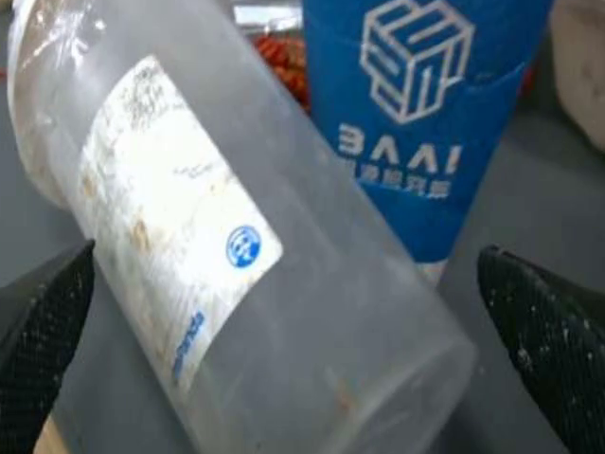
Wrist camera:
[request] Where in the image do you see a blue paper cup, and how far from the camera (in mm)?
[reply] column 419, row 81, 130 millimeters
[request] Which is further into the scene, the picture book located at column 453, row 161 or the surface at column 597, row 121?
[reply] No picture book in view
